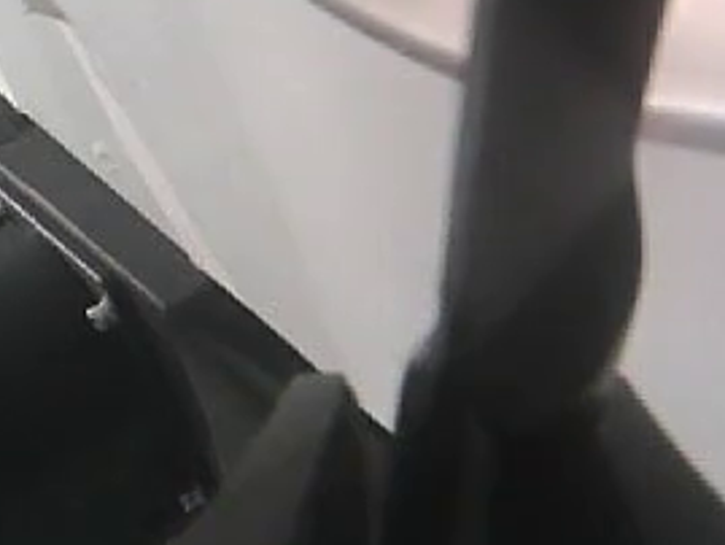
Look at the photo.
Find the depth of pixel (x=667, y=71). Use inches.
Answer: I'd estimate 3.7 in.
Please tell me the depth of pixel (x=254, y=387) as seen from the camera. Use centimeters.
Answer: I'd estimate 31.8 cm.
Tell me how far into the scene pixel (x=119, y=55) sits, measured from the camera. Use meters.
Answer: Close to 0.278 m.
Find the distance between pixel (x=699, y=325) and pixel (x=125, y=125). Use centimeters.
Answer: Around 19.5 cm.
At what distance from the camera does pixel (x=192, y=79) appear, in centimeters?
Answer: Maybe 24.6 cm.
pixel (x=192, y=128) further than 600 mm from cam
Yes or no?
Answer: No
